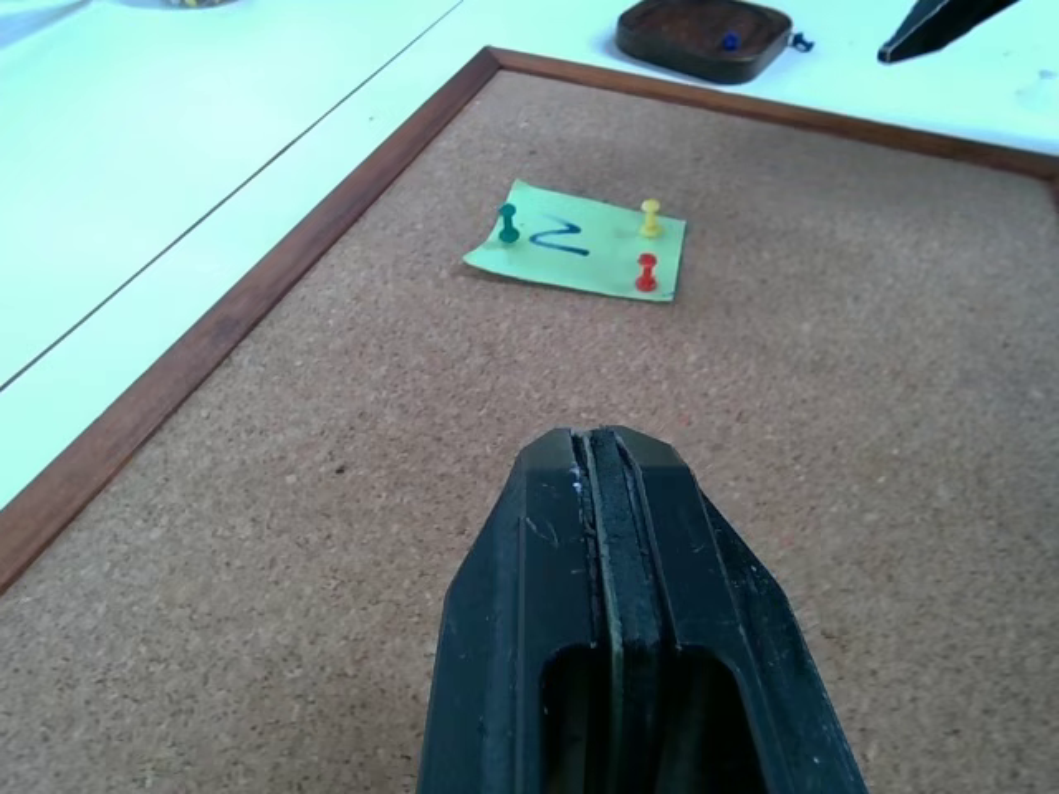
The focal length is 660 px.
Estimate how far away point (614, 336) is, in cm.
21.5
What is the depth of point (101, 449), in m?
0.180
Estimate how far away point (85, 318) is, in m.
0.230
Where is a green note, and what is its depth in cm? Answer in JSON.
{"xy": [579, 243], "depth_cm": 24.4}
